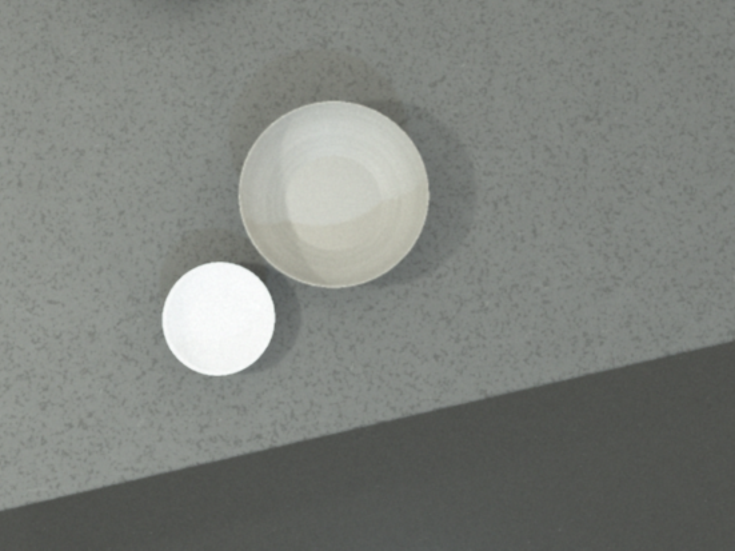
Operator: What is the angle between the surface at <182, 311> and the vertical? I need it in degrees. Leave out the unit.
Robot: 46
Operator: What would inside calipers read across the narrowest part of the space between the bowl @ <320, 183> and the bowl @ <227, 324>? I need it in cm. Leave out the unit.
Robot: 2.2
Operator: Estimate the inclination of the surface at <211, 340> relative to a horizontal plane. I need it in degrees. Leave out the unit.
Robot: 1
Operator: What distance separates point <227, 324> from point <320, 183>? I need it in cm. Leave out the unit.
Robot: 16.9
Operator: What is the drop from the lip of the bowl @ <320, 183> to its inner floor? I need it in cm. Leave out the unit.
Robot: 4.8
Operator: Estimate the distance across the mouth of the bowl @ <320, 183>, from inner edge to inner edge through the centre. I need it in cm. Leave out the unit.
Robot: 17.7
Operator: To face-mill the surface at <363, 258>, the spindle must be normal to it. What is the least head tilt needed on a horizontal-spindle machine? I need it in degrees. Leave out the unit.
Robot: 53
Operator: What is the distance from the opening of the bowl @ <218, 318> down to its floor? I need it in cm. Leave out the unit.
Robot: 2.3
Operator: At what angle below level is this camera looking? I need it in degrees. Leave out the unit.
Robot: 84
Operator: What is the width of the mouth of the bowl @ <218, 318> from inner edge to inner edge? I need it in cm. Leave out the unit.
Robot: 10.1
